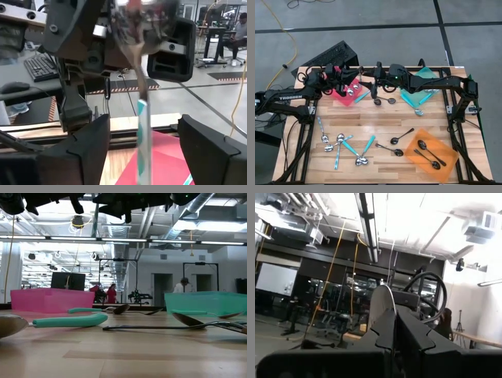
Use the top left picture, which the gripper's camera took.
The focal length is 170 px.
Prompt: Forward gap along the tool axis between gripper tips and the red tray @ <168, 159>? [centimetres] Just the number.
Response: 29.7

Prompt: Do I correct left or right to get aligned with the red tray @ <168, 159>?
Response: right

